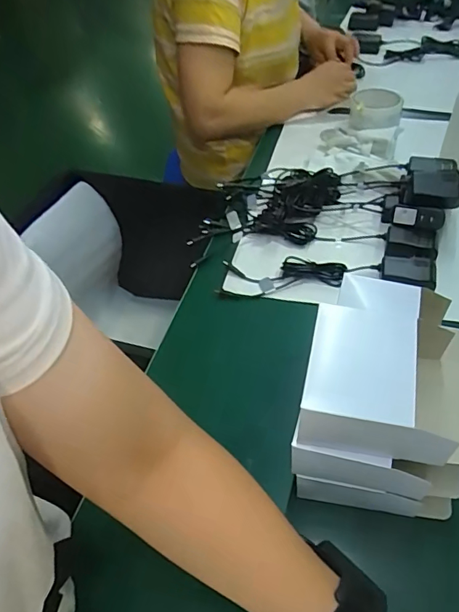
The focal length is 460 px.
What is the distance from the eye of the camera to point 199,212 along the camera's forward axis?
987mm

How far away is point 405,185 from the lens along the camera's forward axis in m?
0.66

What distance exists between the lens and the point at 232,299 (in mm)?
639

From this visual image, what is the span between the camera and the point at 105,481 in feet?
0.94

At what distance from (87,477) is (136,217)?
0.83 metres

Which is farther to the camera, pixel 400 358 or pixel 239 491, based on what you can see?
pixel 400 358

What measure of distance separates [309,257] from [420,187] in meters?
0.18

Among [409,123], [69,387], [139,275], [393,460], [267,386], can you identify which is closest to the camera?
[69,387]

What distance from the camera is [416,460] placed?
0.33 m

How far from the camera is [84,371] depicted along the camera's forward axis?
0.909 ft

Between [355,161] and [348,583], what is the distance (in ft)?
2.10

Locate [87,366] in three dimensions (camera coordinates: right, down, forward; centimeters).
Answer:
(-8.1, 3.7, 27.8)

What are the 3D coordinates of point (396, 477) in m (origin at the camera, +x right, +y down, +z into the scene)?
(0.133, 0.137, 0.341)

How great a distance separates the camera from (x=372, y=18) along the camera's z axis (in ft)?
3.92

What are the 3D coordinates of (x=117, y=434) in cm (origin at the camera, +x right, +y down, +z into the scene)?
(-6.6, 7.8, 28.1)

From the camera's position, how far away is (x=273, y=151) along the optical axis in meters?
0.94

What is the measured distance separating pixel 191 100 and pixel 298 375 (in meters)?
0.54

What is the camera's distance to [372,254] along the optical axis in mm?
649

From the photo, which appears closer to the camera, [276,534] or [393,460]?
[276,534]

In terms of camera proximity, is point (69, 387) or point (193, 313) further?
point (193, 313)

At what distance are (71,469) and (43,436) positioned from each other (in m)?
0.03

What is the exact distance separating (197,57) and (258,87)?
141 mm

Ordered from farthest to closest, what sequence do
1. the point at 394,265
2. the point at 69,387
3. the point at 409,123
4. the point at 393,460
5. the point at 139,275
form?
the point at 139,275
the point at 409,123
the point at 394,265
the point at 393,460
the point at 69,387
